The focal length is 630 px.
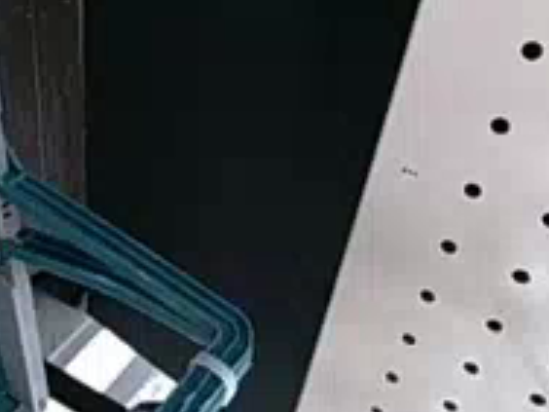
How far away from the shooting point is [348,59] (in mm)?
336

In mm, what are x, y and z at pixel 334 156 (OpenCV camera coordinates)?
(34, -29, 372)

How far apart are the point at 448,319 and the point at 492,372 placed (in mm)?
31

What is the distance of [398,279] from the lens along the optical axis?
289mm

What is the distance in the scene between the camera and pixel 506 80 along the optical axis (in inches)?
8.84

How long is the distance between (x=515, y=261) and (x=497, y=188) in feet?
0.108

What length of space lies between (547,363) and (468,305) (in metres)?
0.039

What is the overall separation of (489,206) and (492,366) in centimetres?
8.2

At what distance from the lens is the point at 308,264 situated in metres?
0.425

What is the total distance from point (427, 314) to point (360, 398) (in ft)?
0.248

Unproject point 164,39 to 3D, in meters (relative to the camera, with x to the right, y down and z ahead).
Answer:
(-0.072, -0.110, 0.407)

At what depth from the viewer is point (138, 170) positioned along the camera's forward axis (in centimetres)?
48.3

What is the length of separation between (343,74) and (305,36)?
1.17 inches

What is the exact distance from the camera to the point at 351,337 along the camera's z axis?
320 mm

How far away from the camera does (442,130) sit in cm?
24.4

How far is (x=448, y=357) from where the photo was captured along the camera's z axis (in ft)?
0.981

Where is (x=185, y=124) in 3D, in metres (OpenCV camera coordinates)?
(-0.062, -0.057, 0.431)

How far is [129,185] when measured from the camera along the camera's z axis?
0.497m
